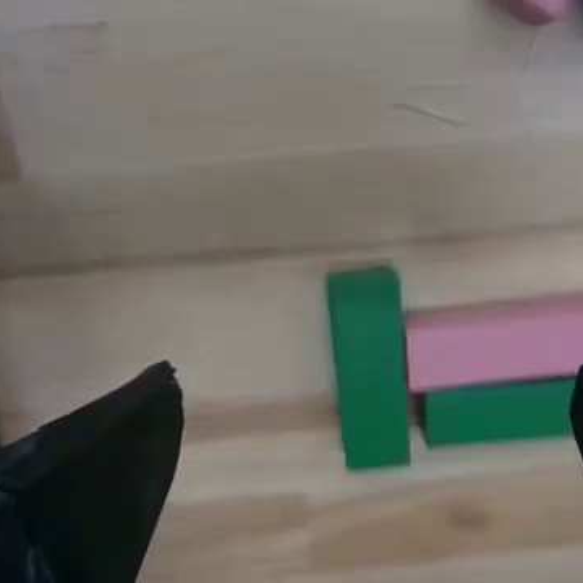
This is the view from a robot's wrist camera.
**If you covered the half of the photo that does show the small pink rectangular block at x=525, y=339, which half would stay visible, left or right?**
left

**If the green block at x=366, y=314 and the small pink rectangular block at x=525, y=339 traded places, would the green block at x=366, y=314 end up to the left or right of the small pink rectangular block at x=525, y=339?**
right

